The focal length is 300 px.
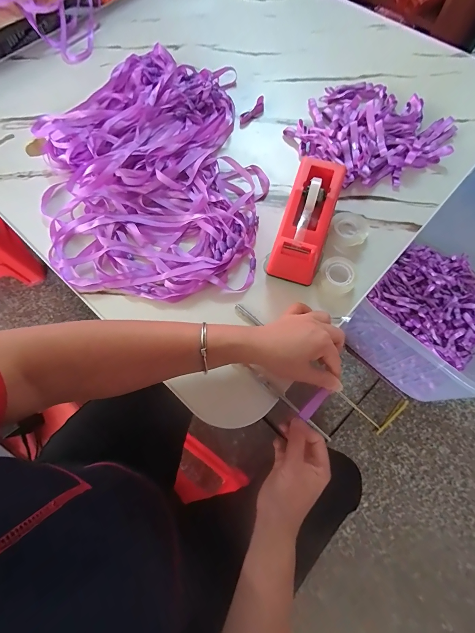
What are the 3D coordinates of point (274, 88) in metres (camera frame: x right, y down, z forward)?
(0.069, -0.417, 0.542)

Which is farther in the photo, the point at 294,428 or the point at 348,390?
the point at 348,390

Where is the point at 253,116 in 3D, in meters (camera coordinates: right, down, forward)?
(0.027, -0.344, 0.508)

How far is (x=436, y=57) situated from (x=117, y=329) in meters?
0.753

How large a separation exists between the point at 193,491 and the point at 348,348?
48.1cm

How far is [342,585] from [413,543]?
0.250 metres

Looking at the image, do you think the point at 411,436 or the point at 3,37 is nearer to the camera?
the point at 3,37

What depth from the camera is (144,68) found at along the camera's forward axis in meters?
0.521

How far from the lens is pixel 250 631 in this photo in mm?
278

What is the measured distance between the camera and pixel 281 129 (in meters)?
0.499

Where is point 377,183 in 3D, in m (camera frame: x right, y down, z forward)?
(0.215, -0.203, 0.452)

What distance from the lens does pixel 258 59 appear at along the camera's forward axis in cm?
56.8

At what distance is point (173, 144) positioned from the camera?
457mm

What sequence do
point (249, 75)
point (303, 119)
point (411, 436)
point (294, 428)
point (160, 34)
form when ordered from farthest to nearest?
1. point (411, 436)
2. point (160, 34)
3. point (249, 75)
4. point (303, 119)
5. point (294, 428)

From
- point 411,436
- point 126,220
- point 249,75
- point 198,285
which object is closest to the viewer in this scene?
point 198,285

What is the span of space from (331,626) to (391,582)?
214mm

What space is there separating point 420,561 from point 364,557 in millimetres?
163

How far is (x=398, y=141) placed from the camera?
45.8 centimetres

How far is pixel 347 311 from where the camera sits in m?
0.378

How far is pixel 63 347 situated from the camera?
0.252 m

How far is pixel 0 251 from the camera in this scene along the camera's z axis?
1.095 meters

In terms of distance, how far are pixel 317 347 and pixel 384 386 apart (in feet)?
2.988

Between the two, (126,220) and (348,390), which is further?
(348,390)
